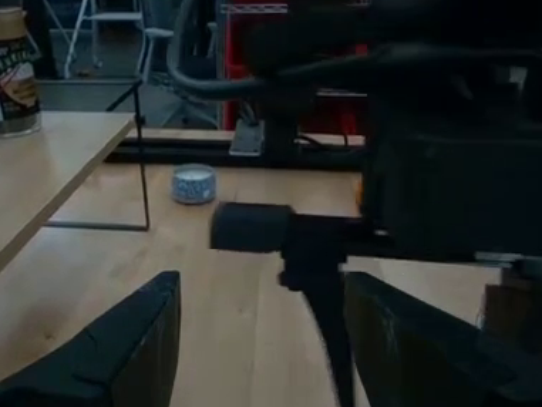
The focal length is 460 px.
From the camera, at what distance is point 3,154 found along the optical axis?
380 mm

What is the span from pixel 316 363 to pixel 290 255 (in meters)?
0.222

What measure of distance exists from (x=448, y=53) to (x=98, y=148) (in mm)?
318

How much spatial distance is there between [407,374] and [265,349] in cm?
32.9

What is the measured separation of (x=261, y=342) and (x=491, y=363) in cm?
35.0

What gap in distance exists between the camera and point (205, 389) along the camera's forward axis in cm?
35.1

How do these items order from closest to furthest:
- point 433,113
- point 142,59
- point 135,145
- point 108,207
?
point 433,113 < point 108,207 < point 135,145 < point 142,59

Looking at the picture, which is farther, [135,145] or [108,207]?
[135,145]

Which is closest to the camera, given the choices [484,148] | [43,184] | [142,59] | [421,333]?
[421,333]

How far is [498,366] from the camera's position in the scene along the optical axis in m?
0.067

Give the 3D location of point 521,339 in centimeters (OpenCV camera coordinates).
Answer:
(9.6, 5.2, 18.6)

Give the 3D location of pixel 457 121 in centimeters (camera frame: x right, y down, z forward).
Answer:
(6.7, -3.0, 17.6)

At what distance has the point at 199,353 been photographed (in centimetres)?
38.3

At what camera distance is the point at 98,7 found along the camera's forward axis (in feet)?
14.383

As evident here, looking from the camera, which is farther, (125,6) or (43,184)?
(125,6)

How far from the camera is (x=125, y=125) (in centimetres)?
46.6

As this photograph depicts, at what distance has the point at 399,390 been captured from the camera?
0.083m

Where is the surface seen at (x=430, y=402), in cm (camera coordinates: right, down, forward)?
(2.5, 3.1, 7.4)

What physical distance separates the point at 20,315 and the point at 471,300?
0.437m

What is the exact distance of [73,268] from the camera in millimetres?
482

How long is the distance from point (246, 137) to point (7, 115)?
473mm

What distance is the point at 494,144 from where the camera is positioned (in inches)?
5.20
